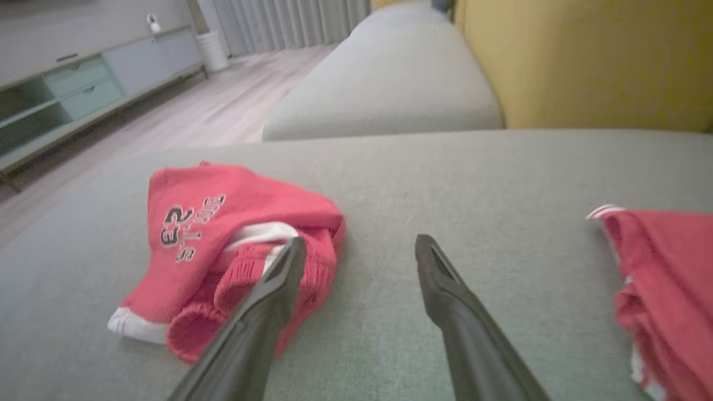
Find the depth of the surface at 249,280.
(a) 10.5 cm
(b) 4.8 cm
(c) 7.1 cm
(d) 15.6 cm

d

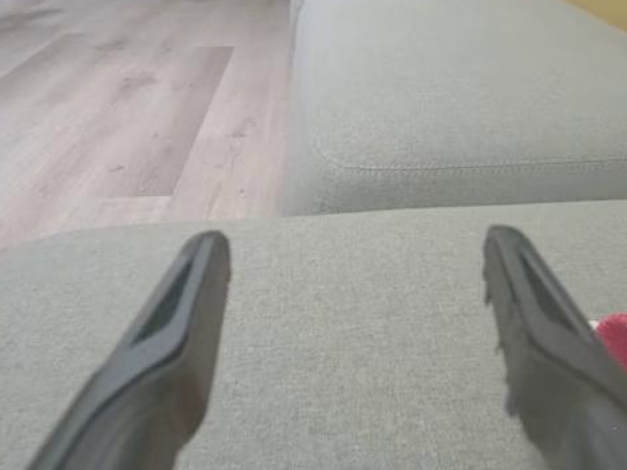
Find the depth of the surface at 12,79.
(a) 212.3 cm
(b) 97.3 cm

a

